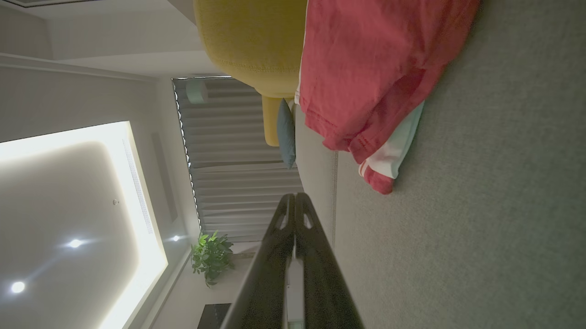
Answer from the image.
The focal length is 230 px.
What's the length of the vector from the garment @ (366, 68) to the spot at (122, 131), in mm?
Approx. 3310 mm
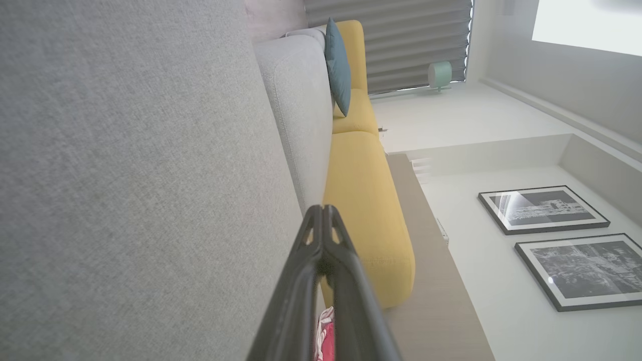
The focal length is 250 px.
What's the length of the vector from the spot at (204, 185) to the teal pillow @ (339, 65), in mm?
Approx. 1611 mm
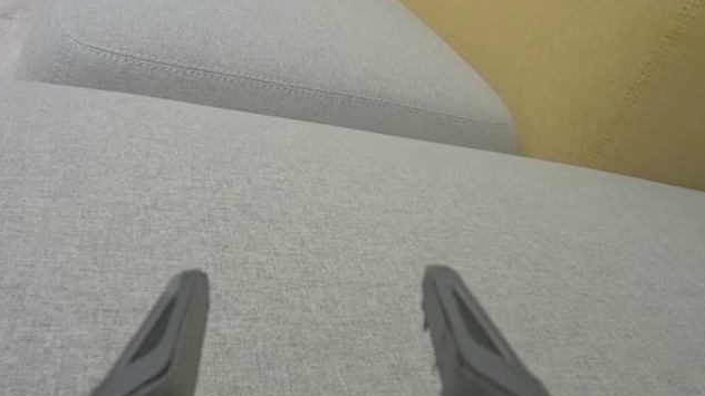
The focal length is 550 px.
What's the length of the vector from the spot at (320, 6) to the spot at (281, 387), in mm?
Approx. 595 mm
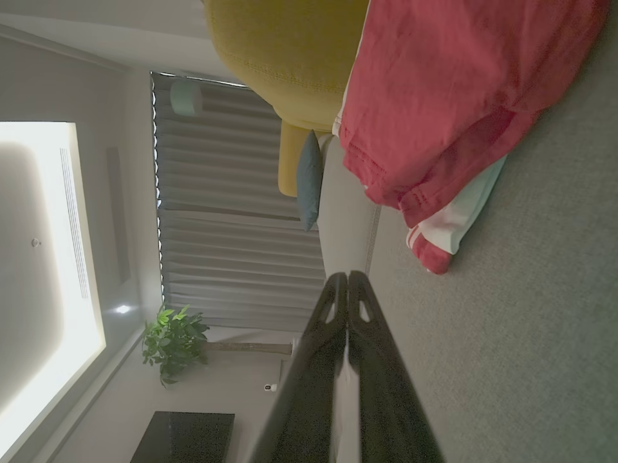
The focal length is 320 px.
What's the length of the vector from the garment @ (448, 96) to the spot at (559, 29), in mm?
Approx. 50 mm
